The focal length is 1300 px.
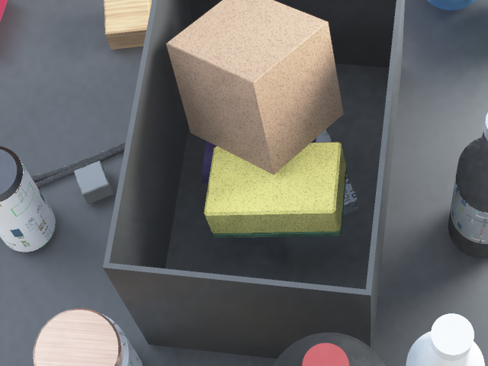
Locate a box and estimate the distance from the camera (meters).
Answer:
(257,79), 0.996 meters

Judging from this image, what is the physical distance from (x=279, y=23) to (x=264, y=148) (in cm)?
10.1

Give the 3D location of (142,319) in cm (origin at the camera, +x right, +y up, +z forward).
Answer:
(-8.5, -11.5, 109.8)

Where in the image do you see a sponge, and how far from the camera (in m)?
(278,195), 1.055 m

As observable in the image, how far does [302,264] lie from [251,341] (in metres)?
0.106

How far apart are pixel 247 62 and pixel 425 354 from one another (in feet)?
0.858

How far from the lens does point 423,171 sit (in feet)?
3.986

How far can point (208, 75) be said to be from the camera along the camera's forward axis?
1.035 meters

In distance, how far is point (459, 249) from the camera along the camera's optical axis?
46.56 inches

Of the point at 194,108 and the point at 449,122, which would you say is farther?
the point at 449,122

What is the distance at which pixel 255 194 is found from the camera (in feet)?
3.481

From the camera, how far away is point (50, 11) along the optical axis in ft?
4.316

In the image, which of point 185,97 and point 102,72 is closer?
point 185,97

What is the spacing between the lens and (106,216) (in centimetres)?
122.6

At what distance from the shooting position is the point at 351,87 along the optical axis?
125.1 centimetres

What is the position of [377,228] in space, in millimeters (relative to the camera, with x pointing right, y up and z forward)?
(99, -34, 965)

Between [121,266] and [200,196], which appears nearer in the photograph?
[121,266]

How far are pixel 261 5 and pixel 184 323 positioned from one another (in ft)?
0.890

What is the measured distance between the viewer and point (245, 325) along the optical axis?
1.069 meters
